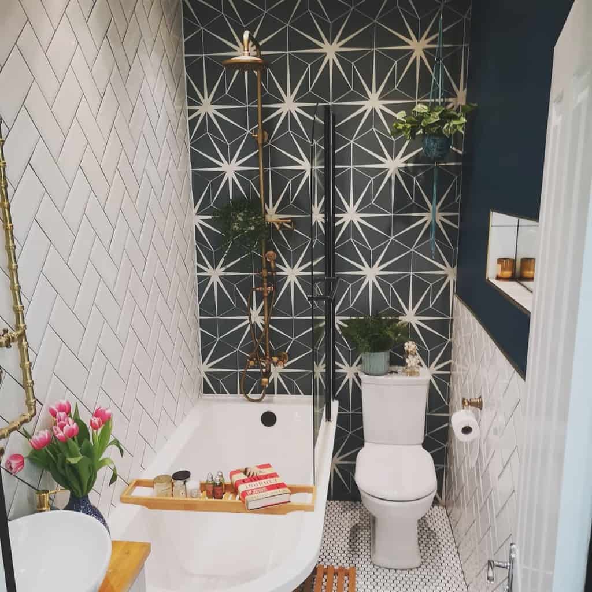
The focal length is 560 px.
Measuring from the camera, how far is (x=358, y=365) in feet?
11.0

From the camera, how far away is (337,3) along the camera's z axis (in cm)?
302

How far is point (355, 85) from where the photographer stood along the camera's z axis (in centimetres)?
309

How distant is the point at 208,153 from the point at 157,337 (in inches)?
45.5

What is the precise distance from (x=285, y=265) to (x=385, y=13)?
1.46 meters

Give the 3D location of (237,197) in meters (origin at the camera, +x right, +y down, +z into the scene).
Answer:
(-0.34, -0.57, 3.27)

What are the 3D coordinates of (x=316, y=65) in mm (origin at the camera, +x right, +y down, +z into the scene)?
(113, -1266, 3090)

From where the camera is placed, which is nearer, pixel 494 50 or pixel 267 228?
pixel 494 50

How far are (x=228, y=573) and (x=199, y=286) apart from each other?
158cm

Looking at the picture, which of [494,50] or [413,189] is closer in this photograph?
[494,50]

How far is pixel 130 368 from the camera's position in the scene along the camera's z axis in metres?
2.39

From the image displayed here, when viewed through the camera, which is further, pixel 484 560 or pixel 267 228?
pixel 267 228

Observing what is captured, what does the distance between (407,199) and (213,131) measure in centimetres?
117

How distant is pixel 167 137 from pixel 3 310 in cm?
155

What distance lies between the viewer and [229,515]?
2.55 meters

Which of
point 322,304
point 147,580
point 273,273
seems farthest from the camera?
point 273,273

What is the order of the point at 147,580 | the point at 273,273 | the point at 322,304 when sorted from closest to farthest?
the point at 147,580
the point at 322,304
the point at 273,273

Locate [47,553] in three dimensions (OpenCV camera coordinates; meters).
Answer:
(-0.64, 0.66, 1.45)

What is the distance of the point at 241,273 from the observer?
3.34m

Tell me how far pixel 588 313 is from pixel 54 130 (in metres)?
1.67

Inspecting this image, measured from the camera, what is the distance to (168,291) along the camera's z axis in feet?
9.42

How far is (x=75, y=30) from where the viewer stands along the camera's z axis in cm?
195

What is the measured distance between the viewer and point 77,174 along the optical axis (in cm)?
197
